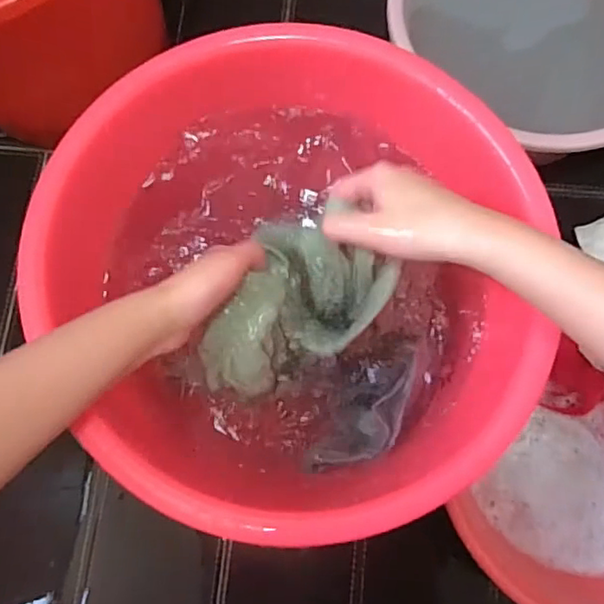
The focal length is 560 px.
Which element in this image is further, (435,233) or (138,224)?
(138,224)

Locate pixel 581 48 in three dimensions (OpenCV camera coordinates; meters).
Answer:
(0.338, -0.305, 0.680)

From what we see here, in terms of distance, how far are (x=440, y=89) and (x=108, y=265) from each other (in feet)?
0.971

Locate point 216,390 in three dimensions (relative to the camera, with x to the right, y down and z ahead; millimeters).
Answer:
(-67, 69, 440)

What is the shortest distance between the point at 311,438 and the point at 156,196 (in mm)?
247

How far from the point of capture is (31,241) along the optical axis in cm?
39.2

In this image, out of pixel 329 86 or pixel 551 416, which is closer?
pixel 329 86

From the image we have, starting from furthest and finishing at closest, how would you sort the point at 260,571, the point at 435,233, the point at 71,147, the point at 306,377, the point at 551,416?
the point at 260,571
the point at 551,416
the point at 306,377
the point at 71,147
the point at 435,233

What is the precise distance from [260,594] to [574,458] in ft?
1.449

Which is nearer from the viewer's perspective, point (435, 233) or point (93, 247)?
point (435, 233)

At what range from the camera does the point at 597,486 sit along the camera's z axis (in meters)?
0.613

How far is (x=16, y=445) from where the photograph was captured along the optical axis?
290 millimetres

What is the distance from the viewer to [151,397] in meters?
0.445

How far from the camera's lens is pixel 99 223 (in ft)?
1.457

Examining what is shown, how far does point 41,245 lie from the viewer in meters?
0.393

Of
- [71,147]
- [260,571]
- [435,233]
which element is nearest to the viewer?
[435,233]

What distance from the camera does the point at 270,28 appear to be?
0.434 m

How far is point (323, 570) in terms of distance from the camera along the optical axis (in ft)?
2.572

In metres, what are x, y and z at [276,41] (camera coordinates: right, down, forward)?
(-0.020, -0.204, 0.442)

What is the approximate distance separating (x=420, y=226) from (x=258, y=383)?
181mm

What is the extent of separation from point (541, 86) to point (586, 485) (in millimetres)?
470

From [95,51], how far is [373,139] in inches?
17.94

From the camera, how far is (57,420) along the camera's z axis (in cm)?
30.9
